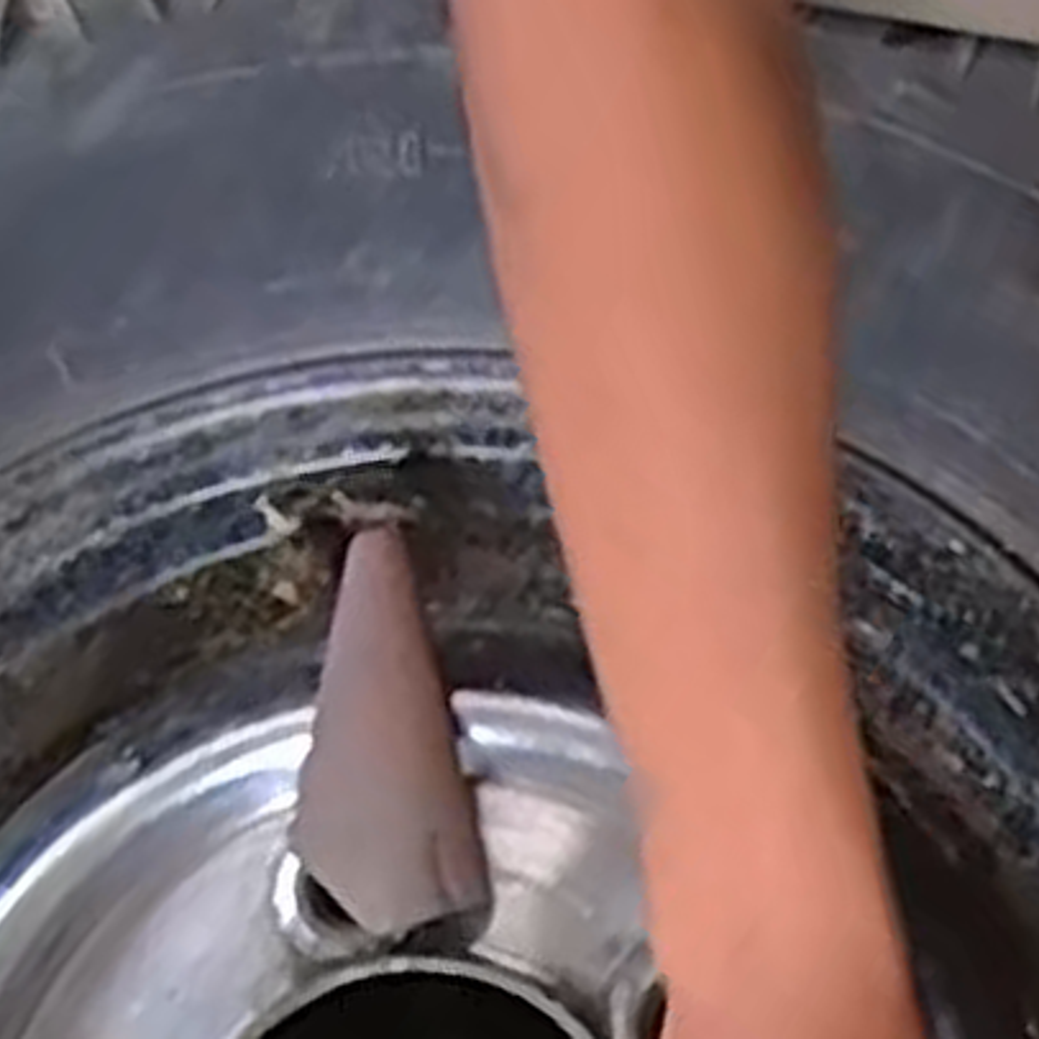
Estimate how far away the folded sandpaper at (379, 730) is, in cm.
51.4
